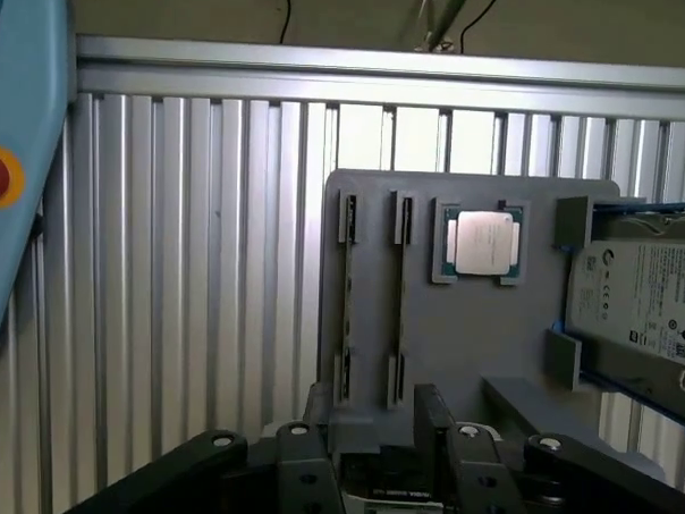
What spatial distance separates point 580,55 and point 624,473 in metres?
1.377

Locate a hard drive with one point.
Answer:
(644, 302)

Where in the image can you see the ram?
(400, 297)

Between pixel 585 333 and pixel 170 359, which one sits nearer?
pixel 585 333

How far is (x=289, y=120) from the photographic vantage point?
313 millimetres

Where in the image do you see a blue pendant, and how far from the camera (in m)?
(9,161), 0.259 m

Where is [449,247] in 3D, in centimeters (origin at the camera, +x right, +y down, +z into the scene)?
(7.2, -0.6, 30.2)

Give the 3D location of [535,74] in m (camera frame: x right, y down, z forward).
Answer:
(0.137, -0.129, 0.318)

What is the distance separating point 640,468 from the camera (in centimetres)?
18.6

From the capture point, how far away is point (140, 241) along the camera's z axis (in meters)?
0.311

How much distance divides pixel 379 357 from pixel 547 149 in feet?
0.631

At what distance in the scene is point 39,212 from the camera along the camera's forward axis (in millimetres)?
305

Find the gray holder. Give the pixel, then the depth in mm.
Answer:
[463, 343], 319 mm

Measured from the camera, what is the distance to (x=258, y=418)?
0.322 meters

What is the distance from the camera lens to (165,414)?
12.50 inches

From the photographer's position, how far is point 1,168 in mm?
254

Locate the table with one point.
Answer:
(201, 284)

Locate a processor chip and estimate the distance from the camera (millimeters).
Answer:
[480, 241], 301 millimeters

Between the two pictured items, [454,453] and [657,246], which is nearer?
[454,453]

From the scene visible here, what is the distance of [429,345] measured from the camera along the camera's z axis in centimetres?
31.8

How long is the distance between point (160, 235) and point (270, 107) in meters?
0.119

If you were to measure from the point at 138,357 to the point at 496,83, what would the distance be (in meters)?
0.322

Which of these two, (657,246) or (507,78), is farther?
(507,78)
